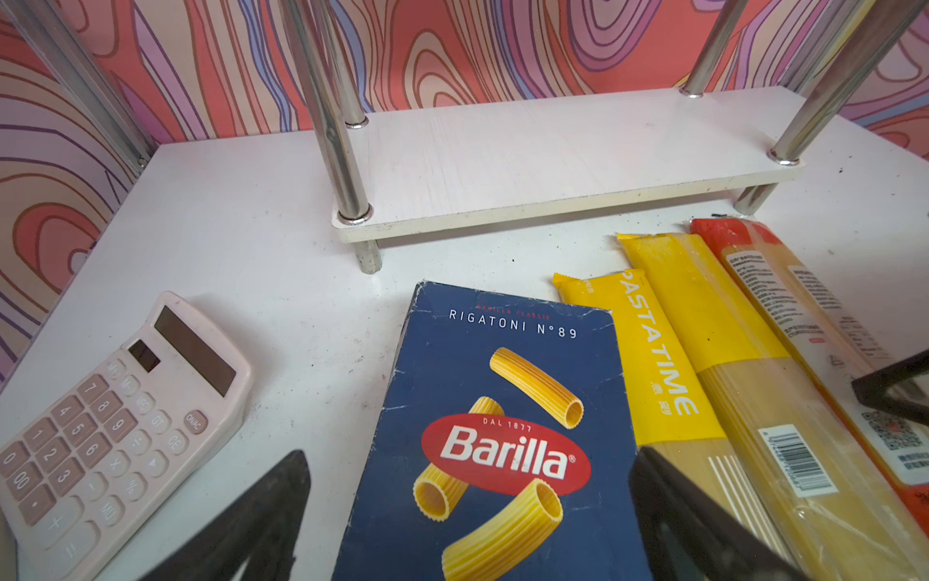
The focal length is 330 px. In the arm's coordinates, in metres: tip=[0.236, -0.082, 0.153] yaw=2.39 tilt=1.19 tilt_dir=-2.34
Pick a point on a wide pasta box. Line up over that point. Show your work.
Wide pasta box: at (495, 485)
Going straight down, the gripper lands at: (459, 518)
Error right in the picture ~ 0.018 m
Error up in the picture ~ 0.013 m
Picture right, in the arm's axes = (cos(yaw), sin(yaw)) = (cos(2.39), sin(2.39)) = (-0.731, 0.683)
Picture up, in the arm's axes = (-sin(yaw), cos(yaw)) = (-0.683, -0.731)
Move = error right * picture right + error up * picture up = 0.018 * (-0.731, 0.683) + 0.013 * (-0.683, -0.731) = (-0.022, 0.003) m
Goal = tip + move = (0.236, -0.082) + (-0.022, 0.003) = (0.214, -0.079) m
Length of the move = sqrt((-0.022)**2 + 0.003**2) = 0.022 m
Lined up before the move (within 0.02 m)? 0.022 >= 0.02, so no
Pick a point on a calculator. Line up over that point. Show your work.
Calculator: at (95, 463)
Going straight down, the gripper lands at: (459, 518)
Error right in the picture ~ -0.234 m
Error up in the picture ~ 0.038 m
Picture right, in the arm's axes = (cos(yaw), sin(yaw)) = (cos(2.39), sin(2.39)) = (-0.731, 0.683)
Picture up, in the arm's axes = (-sin(yaw), cos(yaw)) = (-0.683, -0.731)
Move = error right * picture right + error up * picture up = -0.234 * (-0.731, 0.683) + 0.038 * (-0.683, -0.731) = (0.145, -0.188) m
Goal = tip + move = (0.236, -0.082) + (0.145, -0.188) = (0.381, -0.270) m
Length of the move = sqrt(0.145**2 + (-0.188)**2) = 0.237 m
Lined up before the move (within 0.02 m)? 0.237 >= 0.02, so no
